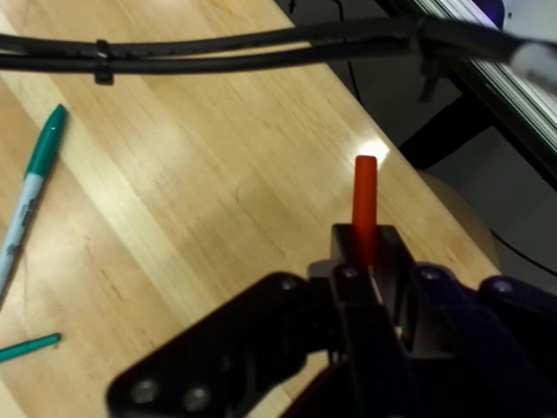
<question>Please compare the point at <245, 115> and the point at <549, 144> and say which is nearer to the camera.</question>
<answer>The point at <245, 115>.</answer>
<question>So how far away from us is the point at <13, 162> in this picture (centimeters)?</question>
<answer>30.4 centimetres.</answer>
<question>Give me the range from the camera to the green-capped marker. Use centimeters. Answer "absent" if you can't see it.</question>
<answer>28.9 centimetres.</answer>
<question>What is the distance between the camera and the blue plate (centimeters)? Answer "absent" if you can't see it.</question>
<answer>absent</answer>
